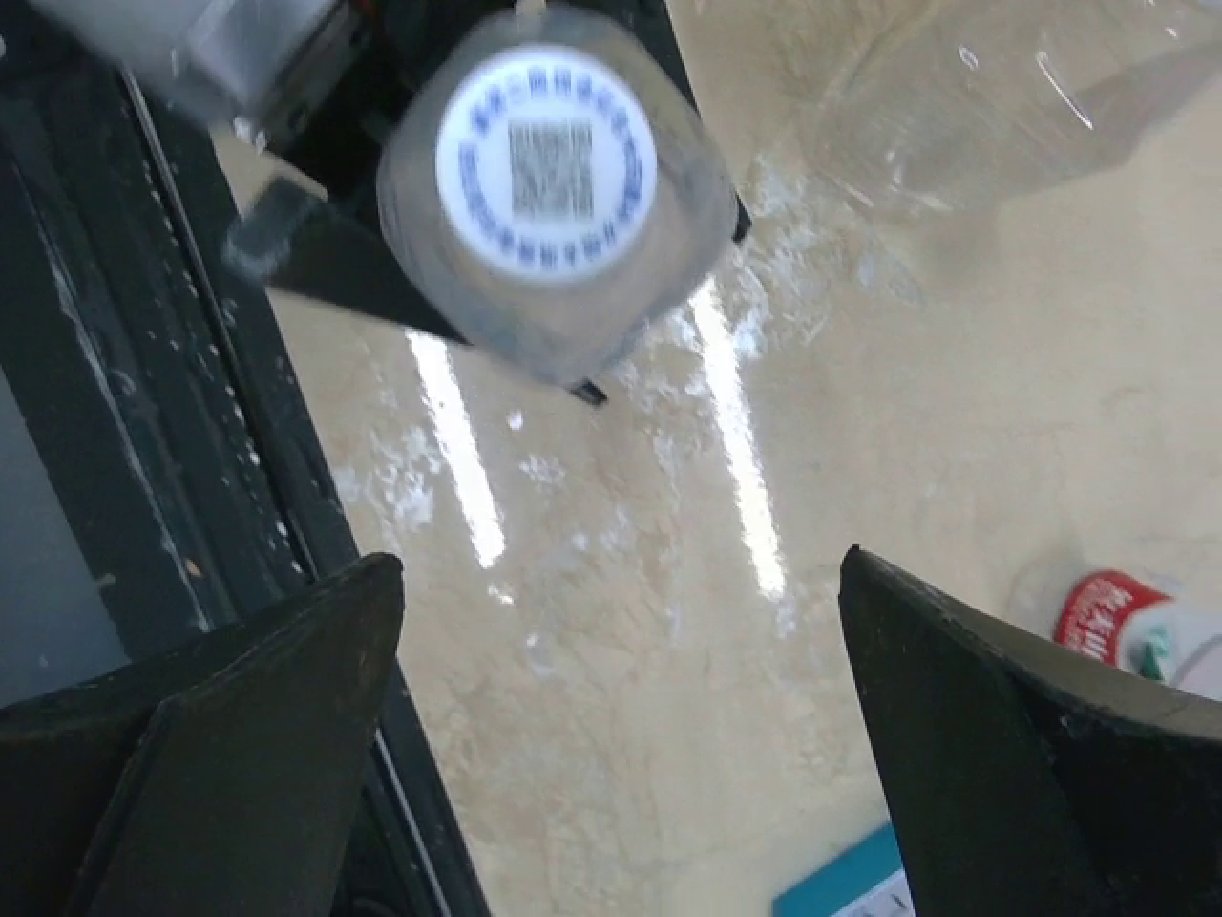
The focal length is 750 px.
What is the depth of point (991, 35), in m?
0.223
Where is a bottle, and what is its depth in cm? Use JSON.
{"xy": [558, 191], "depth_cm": 10.2}
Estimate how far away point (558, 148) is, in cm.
10.0
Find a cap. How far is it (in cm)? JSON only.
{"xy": [545, 138], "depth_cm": 10.0}
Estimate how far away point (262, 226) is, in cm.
14.4
